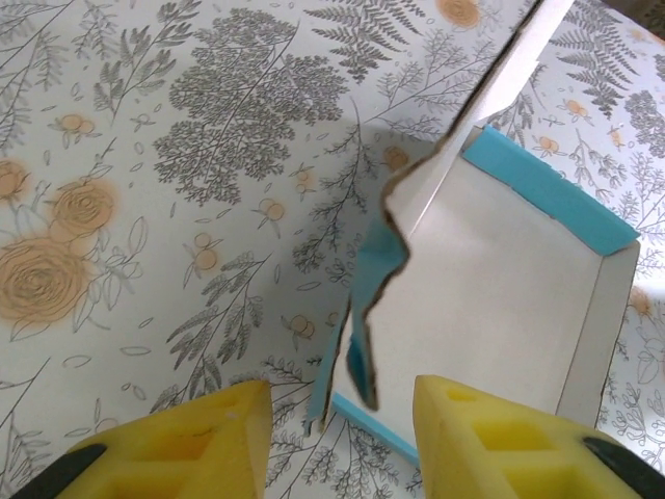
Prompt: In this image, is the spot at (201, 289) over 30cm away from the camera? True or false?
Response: False

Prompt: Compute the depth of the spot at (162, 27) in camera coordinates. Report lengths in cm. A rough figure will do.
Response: 26

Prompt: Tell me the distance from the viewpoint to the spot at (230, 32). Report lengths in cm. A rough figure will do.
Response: 27

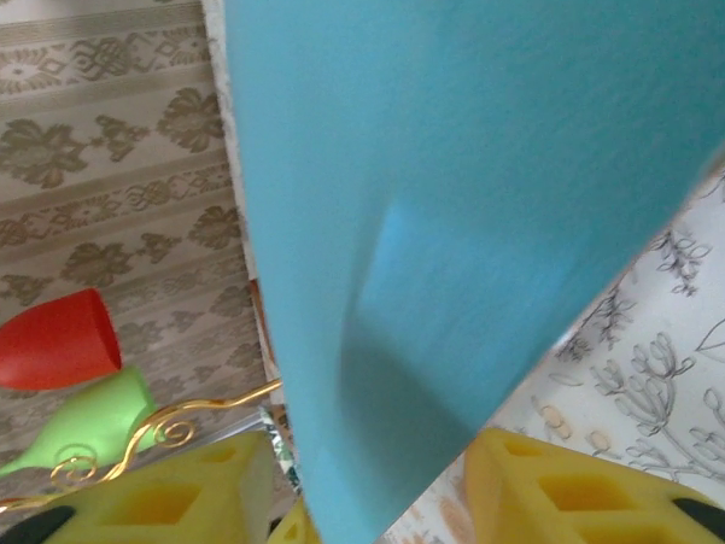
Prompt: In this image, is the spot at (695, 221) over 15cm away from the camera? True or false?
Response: False

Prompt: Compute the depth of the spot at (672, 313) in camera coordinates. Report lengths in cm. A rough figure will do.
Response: 12

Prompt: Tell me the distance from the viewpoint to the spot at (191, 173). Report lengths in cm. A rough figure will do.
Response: 49

